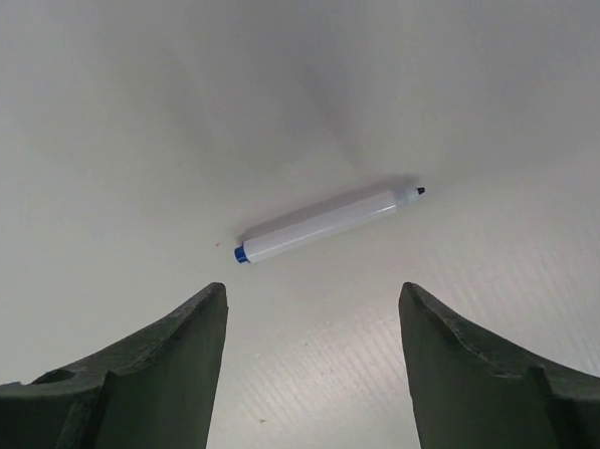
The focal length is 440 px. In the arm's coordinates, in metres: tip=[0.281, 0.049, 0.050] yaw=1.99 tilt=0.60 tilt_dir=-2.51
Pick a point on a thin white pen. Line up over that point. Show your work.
Thin white pen: at (331, 221)
Spot straight below the gripper: (328, 250)
Error right in the picture ≈ 0.001 m
Error up in the picture ≈ 0.013 m
Picture right, in the arm's axes = (cos(yaw), sin(yaw)) = (cos(1.99), sin(1.99)) = (-0.407, 0.913)
Picture up, in the arm's axes = (-sin(yaw), cos(yaw)) = (-0.913, -0.407)
Move = error right × picture right + error up × picture up = 0.001 × (-0.407, 0.913) + 0.013 × (-0.913, -0.407) = (-0.012, -0.004) m
Goal = tip + move = (0.281, 0.049) + (-0.012, -0.004) = (0.269, 0.045) m
Length of the move = √((-0.012)² + (-0.004)²) = 0.013 m
Lined up to begin with (within 0.02 m)? 0.013 < 0.02, so yes
